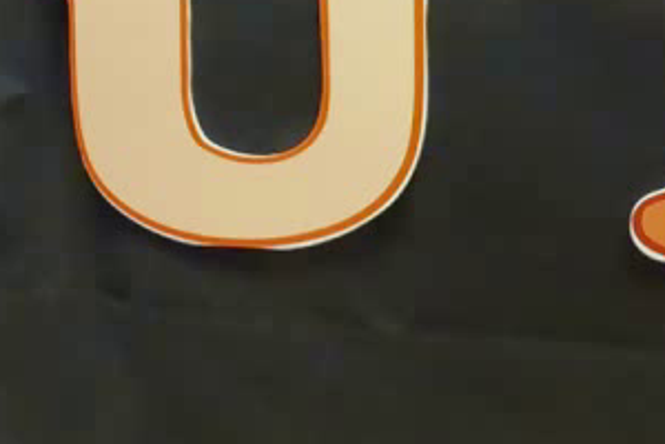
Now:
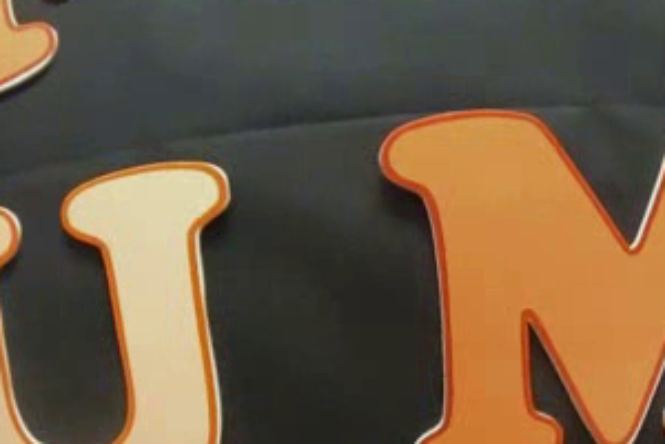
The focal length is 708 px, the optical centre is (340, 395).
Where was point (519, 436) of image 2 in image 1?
out of view
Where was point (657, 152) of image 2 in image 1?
out of view
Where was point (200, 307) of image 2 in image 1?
[420, 16]
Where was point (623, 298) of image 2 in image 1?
out of view
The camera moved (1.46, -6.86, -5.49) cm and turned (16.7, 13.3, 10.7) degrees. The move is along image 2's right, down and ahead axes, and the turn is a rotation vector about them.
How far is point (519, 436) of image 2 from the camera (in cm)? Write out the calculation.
Match in image 1: out of view, so can't triangulate
Depth by eye: about 50.0 cm
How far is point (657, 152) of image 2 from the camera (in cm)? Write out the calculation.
Match in image 1: out of view, so can't triangulate
Depth by eye: about 48.9 cm
